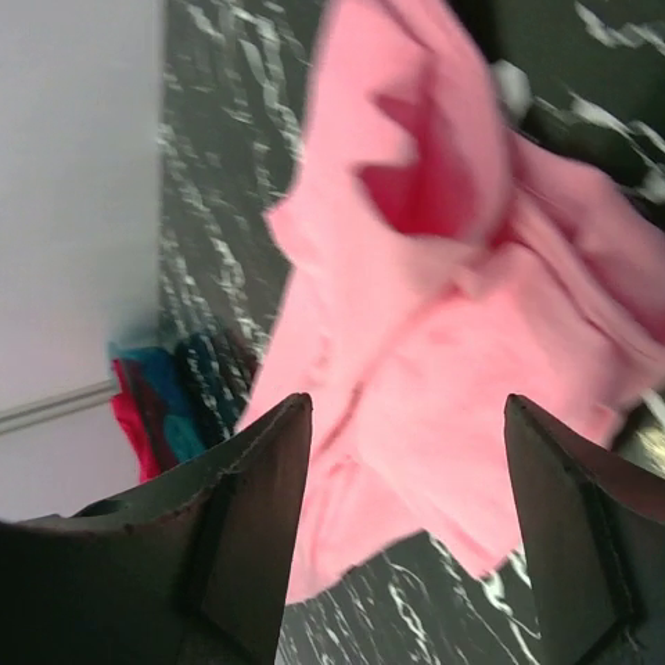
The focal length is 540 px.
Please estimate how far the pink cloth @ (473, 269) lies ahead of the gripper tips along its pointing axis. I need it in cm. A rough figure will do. 6 centimeters.
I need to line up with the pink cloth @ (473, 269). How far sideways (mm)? Right 24 millimeters.
